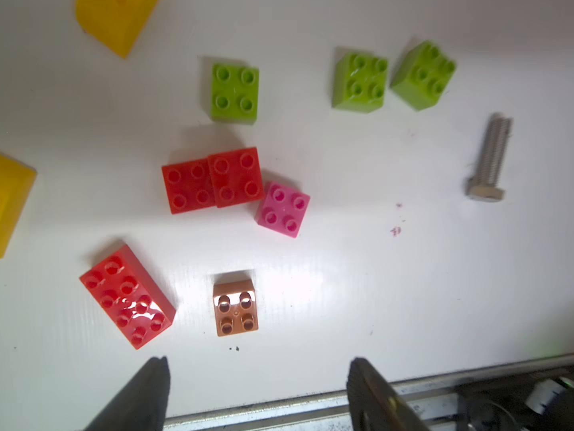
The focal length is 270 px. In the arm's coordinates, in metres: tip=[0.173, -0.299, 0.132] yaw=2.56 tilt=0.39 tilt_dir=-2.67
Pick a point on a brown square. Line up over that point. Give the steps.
Brown square: at (234, 309)
Spot straight below the gripper: (229, 269)
Gap right in the picture ~ 0.002 m
Gap up in the picture ~ -0.025 m
Picture right, in the arm's axes = (cos(yaw), sin(yaw)) = (cos(2.56), sin(2.56)) = (-0.836, 0.549)
Picture up, in the arm's axes = (-sin(yaw), cos(yaw)) = (-0.549, -0.836)
Move = gap right * picture right + gap up * picture up = 0.002 * (-0.836, 0.549) + (-0.025) * (-0.549, -0.836) = (0.012, 0.022) m
New position = tip + move = (0.173, -0.299) + (0.012, 0.022) = (0.185, -0.277) m
Length of the move = sqrt(0.012**2 + 0.022**2) = 0.025 m
Lined up already (within 0.02 m)? 0.025 >= 0.02, so no
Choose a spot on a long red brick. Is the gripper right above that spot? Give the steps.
Long red brick: at (126, 297)
Spot straight below the gripper: (229, 269)
Gap right in the picture ~ -0.071 m
Gap up in the picture ~ -0.011 m
Picture right, in the arm's axes = (cos(yaw), sin(yaw)) = (cos(2.56), sin(2.56)) = (-0.836, 0.549)
Picture up, in the arm's axes = (-sin(yaw), cos(yaw)) = (-0.549, -0.836)
Move = gap right * picture right + gap up * picture up = -0.071 * (-0.836, 0.549) + (-0.011) * (-0.549, -0.836) = (0.065, -0.030) m
New position = tip + move = (0.173, -0.299) + (0.065, -0.030) = (0.238, -0.329) m
Length of the move = sqrt(0.065**2 + (-0.030)**2) = 0.072 m
Lined up (within 0.02 m)? 0.072 >= 0.02, so no
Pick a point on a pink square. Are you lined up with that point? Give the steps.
Pink square: at (282, 208)
Spot straight below the gripper: (229, 269)
Gap right in the picture ~ 0.037 m
Gap up in the picture ~ 0.046 m
Picture right, in the arm's axes = (cos(yaw), sin(yaw)) = (cos(2.56), sin(2.56)) = (-0.836, 0.549)
Picture up, in the arm's axes = (-sin(yaw), cos(yaw)) = (-0.549, -0.836)
Move = gap right * picture right + gap up * picture up = 0.037 * (-0.836, 0.549) + 0.046 * (-0.549, -0.836) = (-0.056, -0.018) m
New position = tip + move = (0.173, -0.299) + (-0.056, -0.018) = (0.117, -0.317) m
Length of the move = sqrt((-0.056)**2 + (-0.018)**2) = 0.059 m
Lined up (within 0.02 m)? 0.059 >= 0.02, so no
